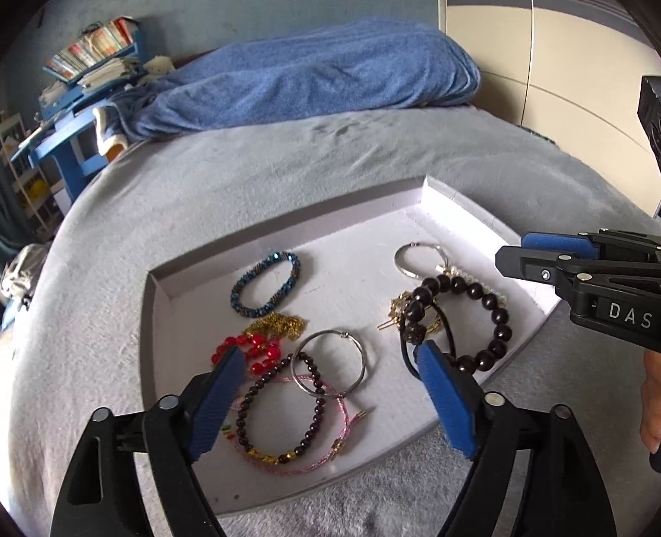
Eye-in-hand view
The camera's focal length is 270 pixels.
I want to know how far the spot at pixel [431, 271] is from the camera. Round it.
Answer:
It's 0.21 m away.
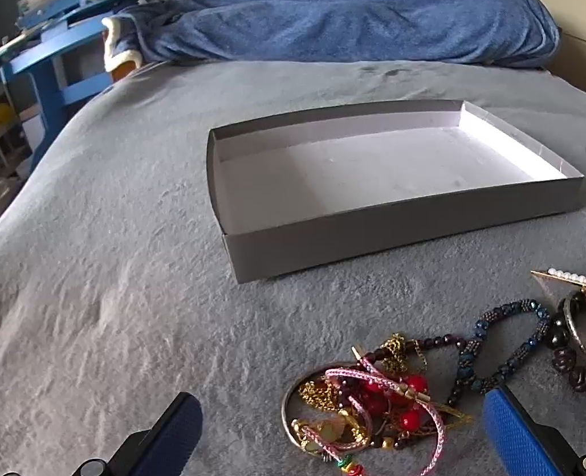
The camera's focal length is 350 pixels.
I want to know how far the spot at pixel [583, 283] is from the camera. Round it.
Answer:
It's 0.16 m away.
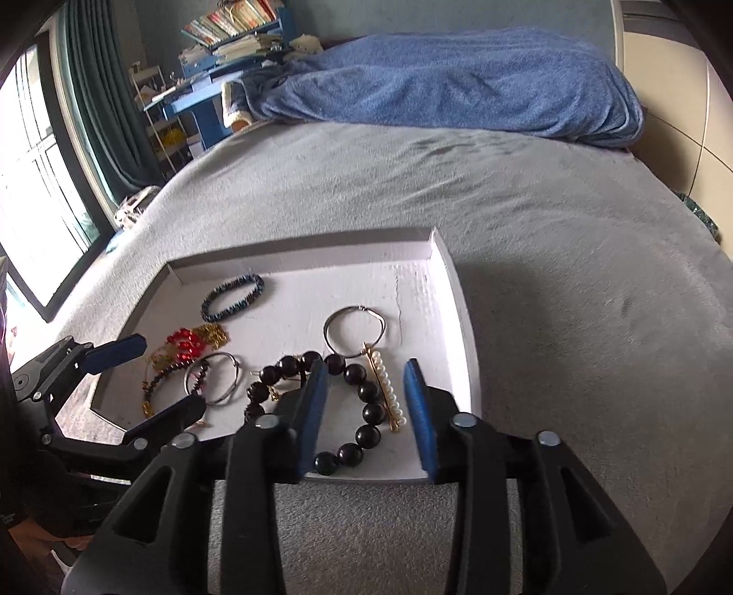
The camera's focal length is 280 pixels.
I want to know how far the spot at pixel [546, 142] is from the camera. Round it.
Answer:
It's 0.52 m away.
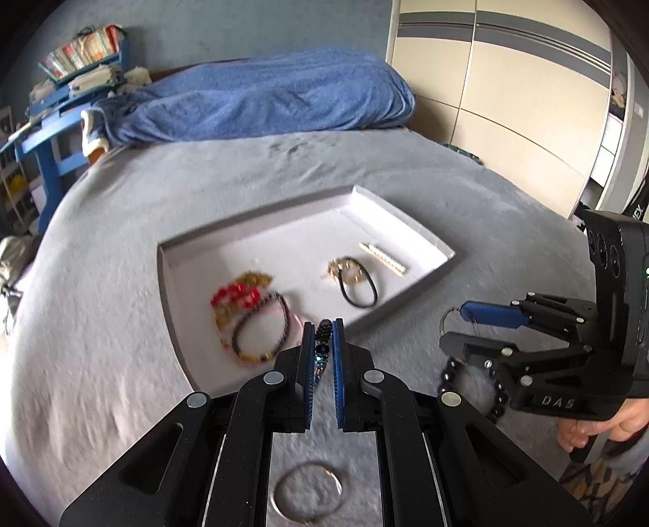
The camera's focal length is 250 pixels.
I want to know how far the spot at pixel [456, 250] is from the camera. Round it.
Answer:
It's 0.33 m away.
